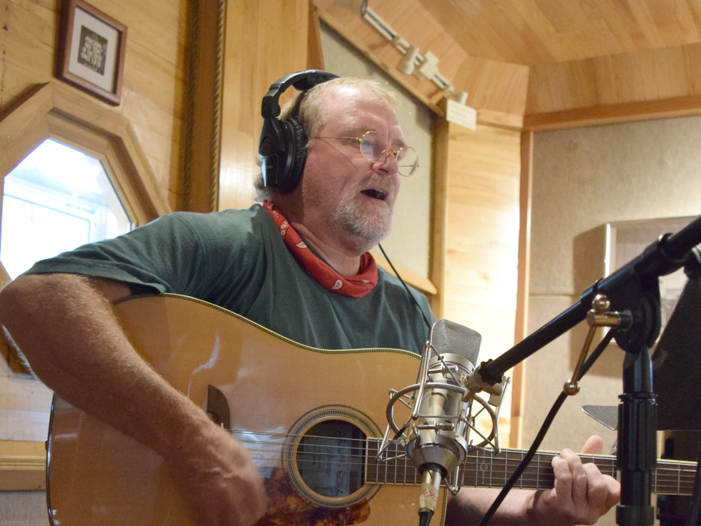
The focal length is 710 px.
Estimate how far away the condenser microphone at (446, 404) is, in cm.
83.2
